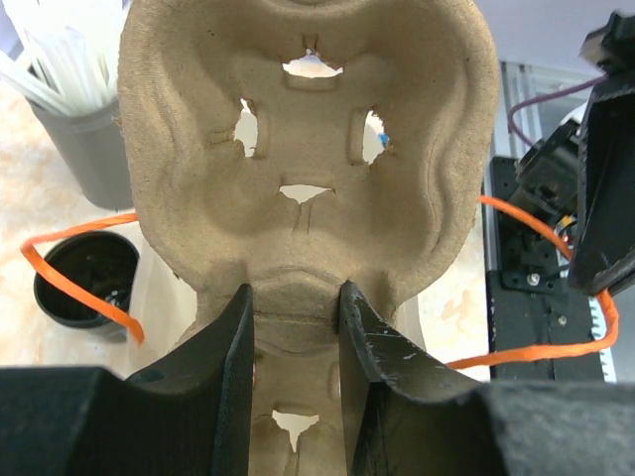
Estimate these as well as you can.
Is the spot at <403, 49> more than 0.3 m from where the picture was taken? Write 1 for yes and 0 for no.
0
